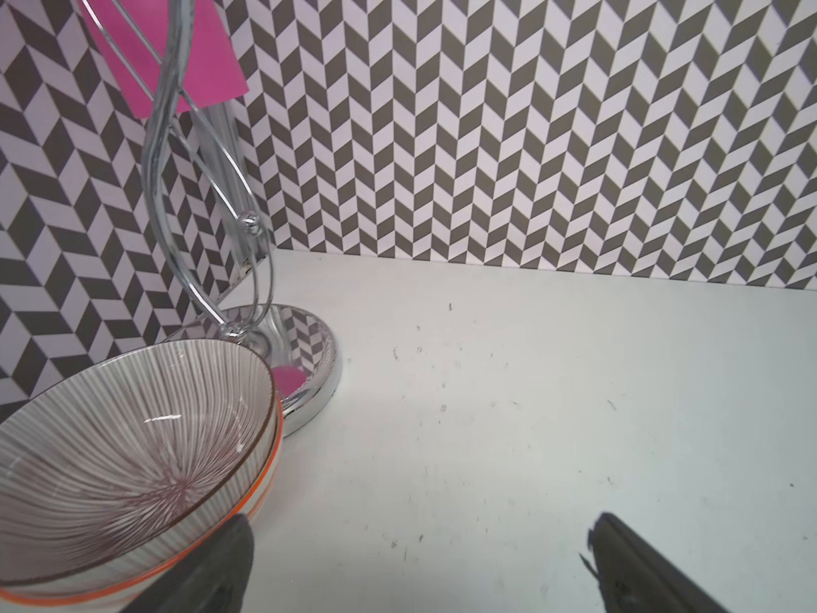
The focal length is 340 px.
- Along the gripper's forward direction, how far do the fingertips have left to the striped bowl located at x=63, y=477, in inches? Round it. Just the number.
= 3
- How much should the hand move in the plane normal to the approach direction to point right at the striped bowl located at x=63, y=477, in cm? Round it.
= left 21 / down 8
